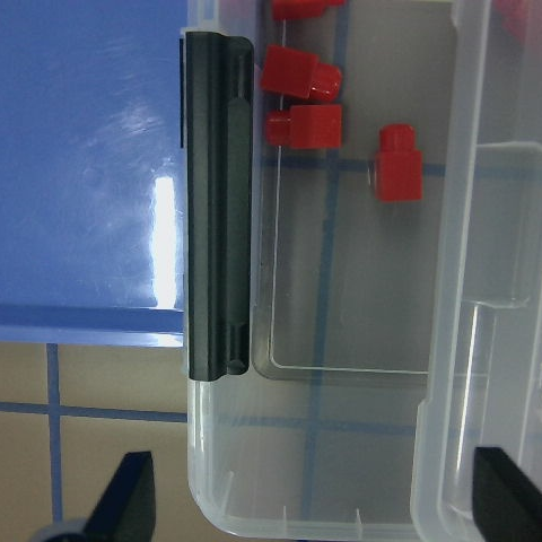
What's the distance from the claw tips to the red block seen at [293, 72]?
about 0.297 metres

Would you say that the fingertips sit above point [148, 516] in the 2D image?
yes

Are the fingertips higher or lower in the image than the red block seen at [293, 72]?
lower

